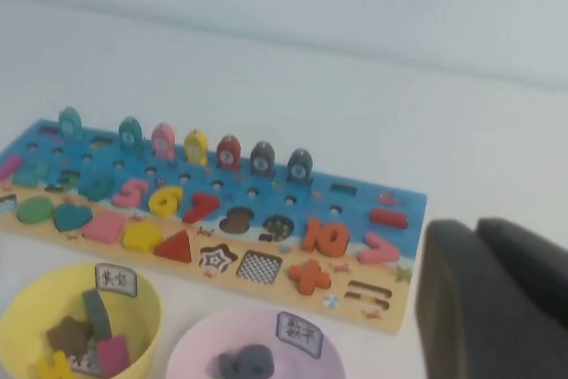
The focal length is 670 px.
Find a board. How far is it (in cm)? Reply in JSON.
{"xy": [390, 304], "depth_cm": 53.5}
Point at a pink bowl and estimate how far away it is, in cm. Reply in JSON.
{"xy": [196, 354], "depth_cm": 48.0}
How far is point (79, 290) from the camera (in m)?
0.530
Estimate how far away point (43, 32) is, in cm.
98.7
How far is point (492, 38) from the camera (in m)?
0.797
